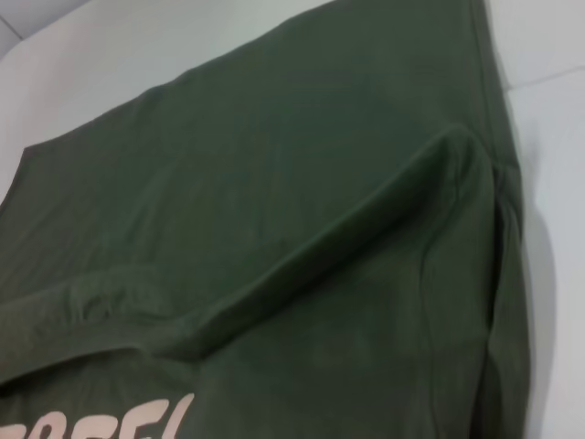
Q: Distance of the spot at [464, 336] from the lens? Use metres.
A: around 0.243 m
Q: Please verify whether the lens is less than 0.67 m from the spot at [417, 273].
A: yes
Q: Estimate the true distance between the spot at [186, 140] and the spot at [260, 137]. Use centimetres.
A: around 9.2 cm
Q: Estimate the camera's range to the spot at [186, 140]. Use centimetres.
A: around 48.6 cm
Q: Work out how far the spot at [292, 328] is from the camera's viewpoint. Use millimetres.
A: around 294 mm
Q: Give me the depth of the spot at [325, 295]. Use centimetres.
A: around 29.7 cm
